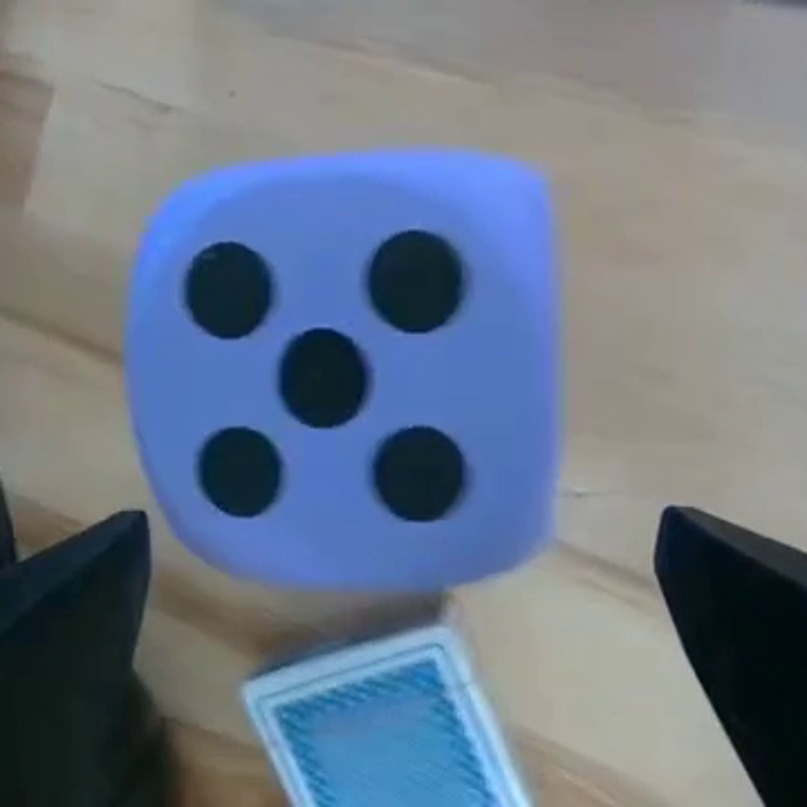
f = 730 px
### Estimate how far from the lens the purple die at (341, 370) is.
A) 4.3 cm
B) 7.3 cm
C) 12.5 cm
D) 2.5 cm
C

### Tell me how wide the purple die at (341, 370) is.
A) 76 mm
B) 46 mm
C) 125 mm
A

